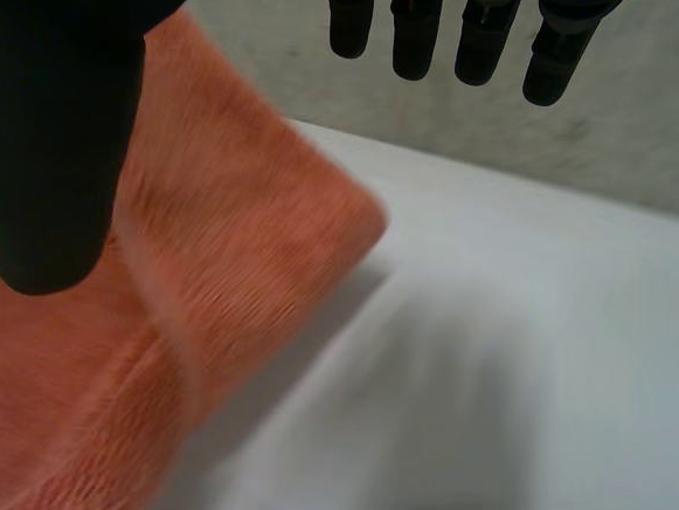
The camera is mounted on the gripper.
### how far away is pixel 396,110 from the camera in this shot
I need it in cm.
Judging by eye, pixel 396,110 is 65.1 cm from the camera.

### Please tell me the depth of pixel 611,28 as seen from the camera. I need it in cm.
From the viewpoint of this photo, pixel 611,28 is 49.2 cm away.

### Which of pixel 290,395 and pixel 393,185 is at the greater distance from the camera?
Given pixel 290,395 and pixel 393,185, the farther one from the lens is pixel 393,185.

### What's the spatial distance between pixel 622,115 and pixel 631,178 (cm)?
The straight-line distance between pixel 622,115 and pixel 631,178 is 7.4 cm.

### Hey, which is nearer the camera, pixel 501,359 or pixel 622,115?
Between pixel 501,359 and pixel 622,115, the one closer to the camera is pixel 501,359.

### dist pixel 501,359 to pixel 396,110 (cm)?
The 3D distance between pixel 501,359 and pixel 396,110 comes to 40.3 cm.

